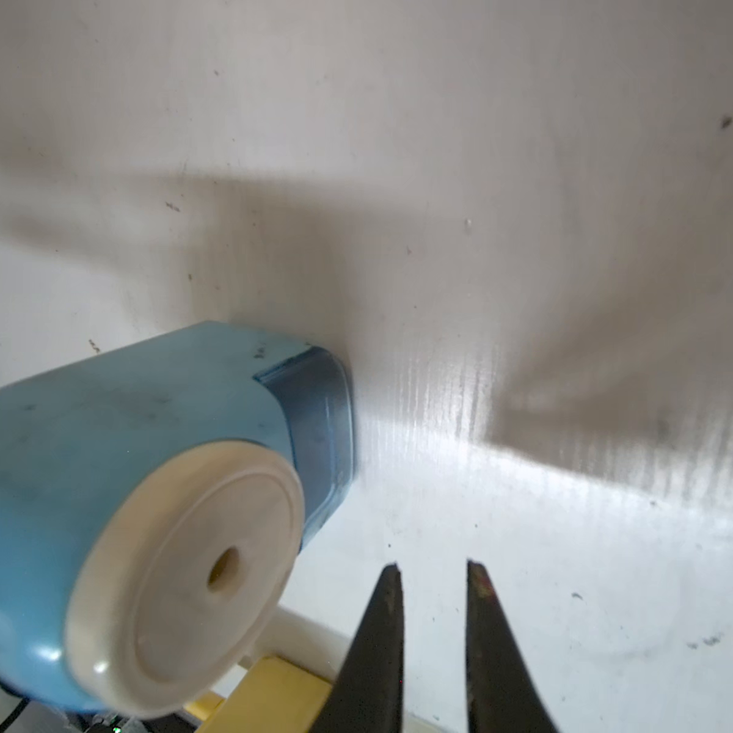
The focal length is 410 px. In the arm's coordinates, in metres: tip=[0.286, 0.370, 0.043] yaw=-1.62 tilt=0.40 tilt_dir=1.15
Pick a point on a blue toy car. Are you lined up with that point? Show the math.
Blue toy car: pixel (315, 412)
Where the gripper would land: (471, 502)
Offset right in the image ≈ -0.041 m
Offset up in the image ≈ 0.030 m
Image right, in the arm's axes = (cos(yaw), sin(yaw)) = (cos(-1.62), sin(-1.62)) = (-0.049, -0.999)
Image up, in the arm's axes = (-sin(yaw), cos(yaw)) = (0.999, -0.049)
Move = offset right · image right + offset up · image up = -0.041 · (-0.049, -0.999) + 0.030 · (0.999, -0.049) = (0.032, 0.039) m
New position = tip + move = (0.286, 0.370) + (0.032, 0.039) = (0.318, 0.409) m
Distance to move = √(0.032² + 0.039²) = 0.050 m
Lined up (within 0.02 m)? 0.050 ≥ 0.02, so no
